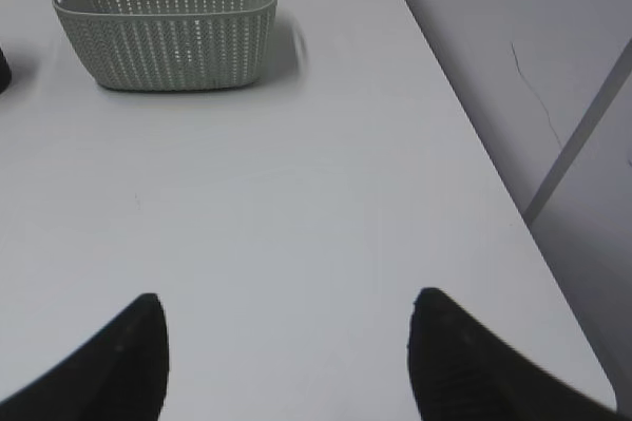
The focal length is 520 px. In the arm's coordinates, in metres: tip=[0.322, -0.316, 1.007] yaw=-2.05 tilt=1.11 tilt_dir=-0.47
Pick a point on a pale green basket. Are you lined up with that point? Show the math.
Pale green basket: at (170, 38)
Going straight down, the gripper lands: below the picture
Error right in the picture ≈ -0.100 m
Error up in the picture ≈ 0.358 m
Picture right, in the arm's axes = (cos(yaw), sin(yaw)) = (cos(-2.05), sin(-2.05)) = (-0.461, -0.887)
Picture up, in the arm's axes = (-sin(yaw), cos(yaw)) = (0.887, -0.461)
Move = error right × picture right + error up × picture up = -0.100 × (-0.461, -0.887) + 0.358 × (0.887, -0.461) = (0.364, -0.076) m
New position = tip + move = (0.322, -0.316) + (0.364, -0.076) = (0.686, -0.392) m
Distance to move = √(0.364² + (-0.076)²) = 0.372 m
Lined up (within 0.02 m)? 0.372 ≥ 0.02, so no
